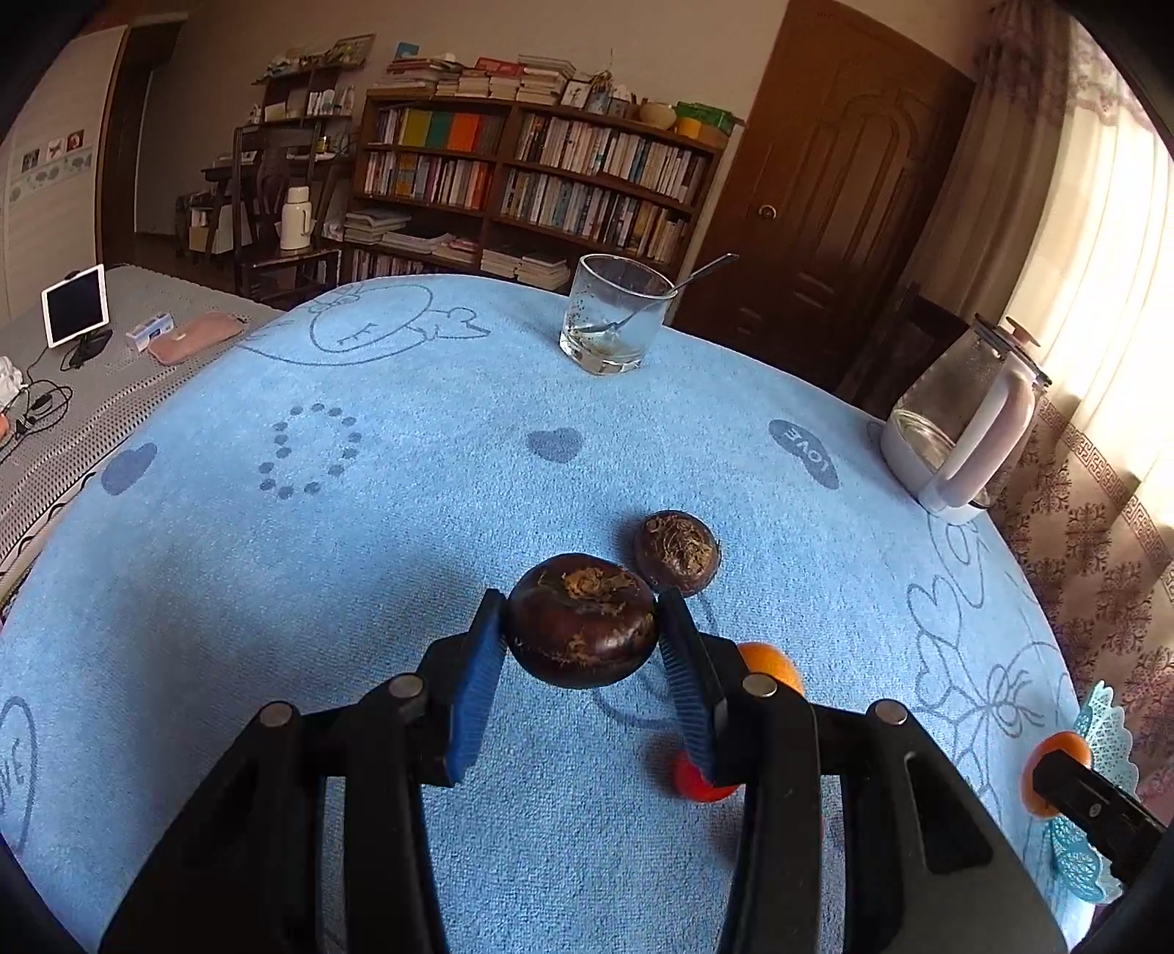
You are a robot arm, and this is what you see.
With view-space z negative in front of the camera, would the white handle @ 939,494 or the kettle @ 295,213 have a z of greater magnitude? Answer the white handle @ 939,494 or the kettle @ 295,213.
The kettle
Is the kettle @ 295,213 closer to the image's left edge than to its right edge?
Yes
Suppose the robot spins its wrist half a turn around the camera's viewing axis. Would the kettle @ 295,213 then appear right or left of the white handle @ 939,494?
Right
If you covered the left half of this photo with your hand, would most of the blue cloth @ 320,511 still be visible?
No
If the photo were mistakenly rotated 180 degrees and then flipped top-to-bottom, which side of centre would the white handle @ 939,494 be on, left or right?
Left
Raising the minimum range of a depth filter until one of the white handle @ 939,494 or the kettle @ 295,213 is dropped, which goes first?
The white handle
